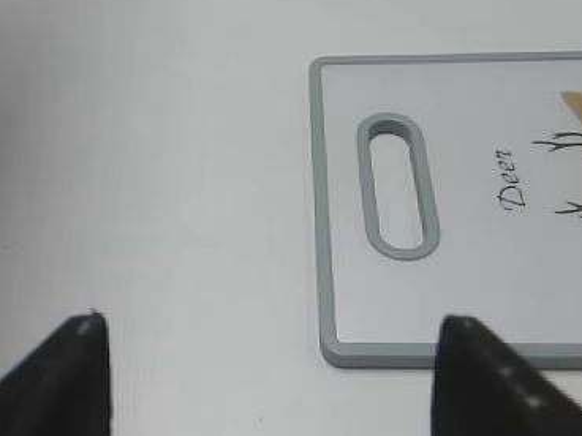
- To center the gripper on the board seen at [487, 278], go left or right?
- Confirmed: right.
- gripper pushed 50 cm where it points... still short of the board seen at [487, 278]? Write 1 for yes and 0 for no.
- 0
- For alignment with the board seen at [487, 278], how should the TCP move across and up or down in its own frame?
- Go 11.8 cm to the right and 12.4 cm down.
